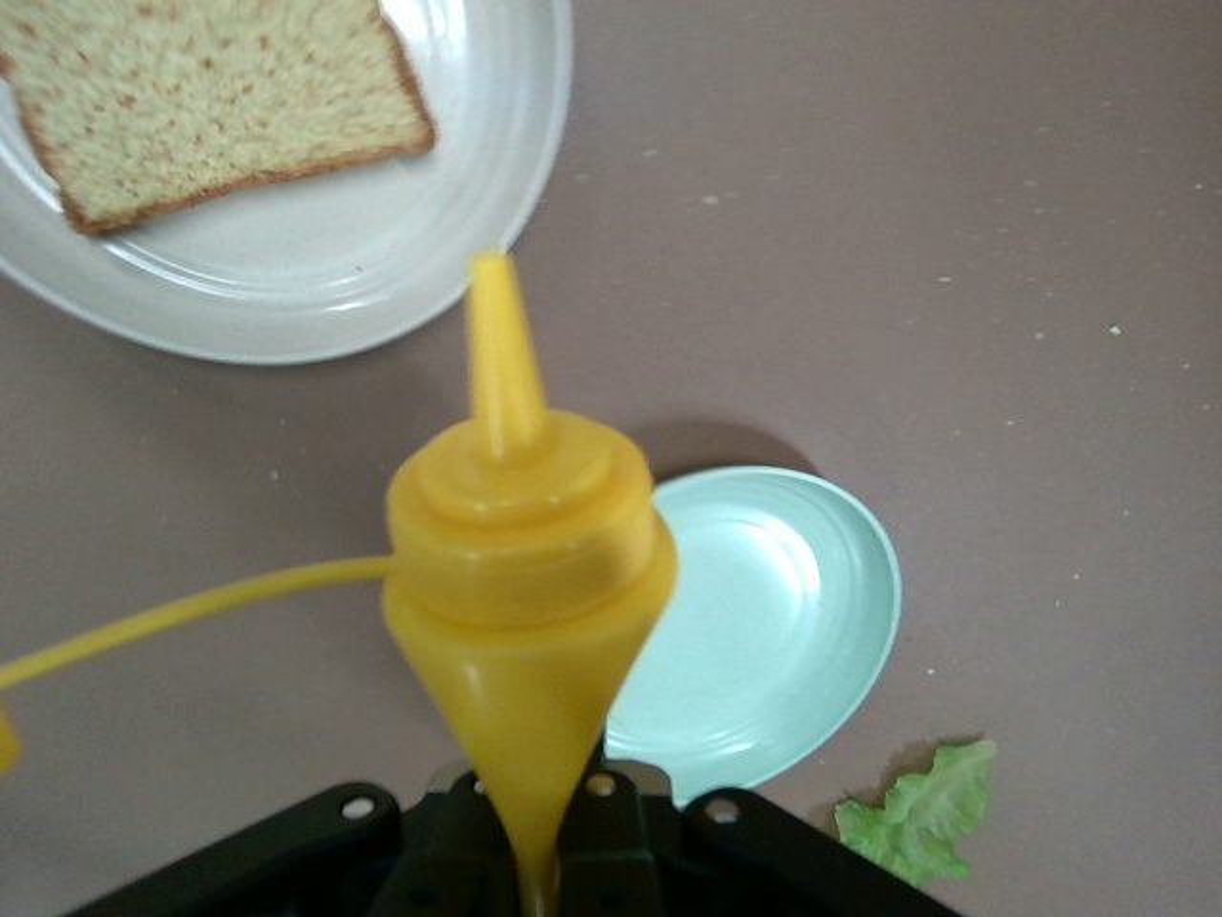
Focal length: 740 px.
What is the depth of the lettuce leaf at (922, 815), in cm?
49.7
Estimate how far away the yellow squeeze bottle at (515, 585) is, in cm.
16.4
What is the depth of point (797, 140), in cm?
29.6
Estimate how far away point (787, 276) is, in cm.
31.8
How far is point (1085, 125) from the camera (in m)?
0.325
